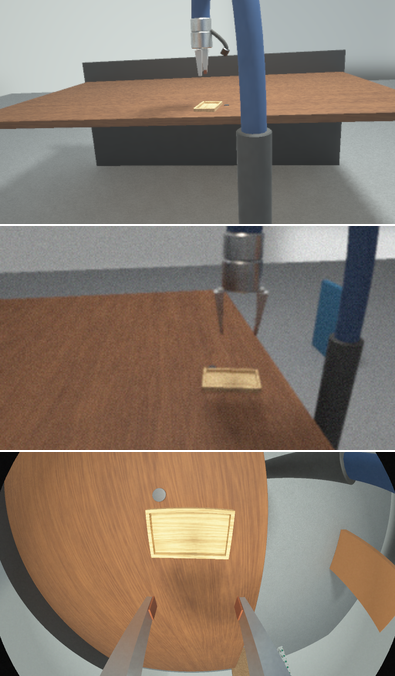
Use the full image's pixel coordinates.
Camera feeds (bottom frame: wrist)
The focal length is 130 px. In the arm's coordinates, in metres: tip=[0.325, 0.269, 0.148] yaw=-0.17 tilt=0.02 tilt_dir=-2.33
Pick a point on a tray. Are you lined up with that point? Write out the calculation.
Tray: pixel (190, 532)
Spot straight below the gripper: (196, 540)
Gap right in the image: about -0.010 m
Gap up in the image: about 0.013 m
Image right, in the arm's axes = (cos(yaw), sin(yaw)) = (cos(-0.17), sin(-0.17)) = (0.986, -0.169)
Image up, in the arm's axes = (-sin(yaw), cos(yaw)) = (0.169, 0.986)
Move = gap right * image right + gap up * image up = -0.010 * (0.986, -0.169) + 0.013 * (0.169, 0.986) = (-0.008, 0.015) m
Target = tip + move = (0.325, 0.269) + (-0.008, 0.015) = (0.317, 0.284) m
Length of the move = sqrt((-0.008)^2 + 0.015^2) = 0.017 m
Lined up (within 0.02 m)? 0.017 < 0.02, so yes
